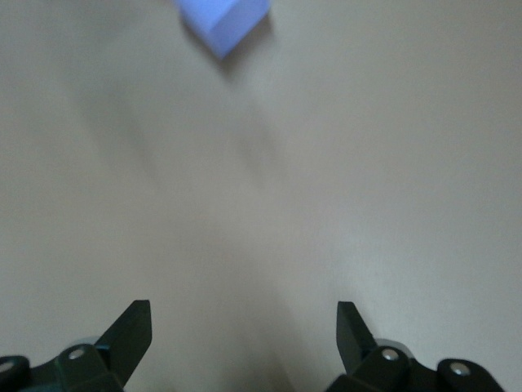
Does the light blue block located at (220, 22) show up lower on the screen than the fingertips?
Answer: No.
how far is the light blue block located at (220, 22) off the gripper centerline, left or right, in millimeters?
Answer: It comes to 22mm to the left.
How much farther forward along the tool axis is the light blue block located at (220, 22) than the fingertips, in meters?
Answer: 0.086m forward.
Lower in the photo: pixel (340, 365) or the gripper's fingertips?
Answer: Pixel (340, 365) is lower in the photo.
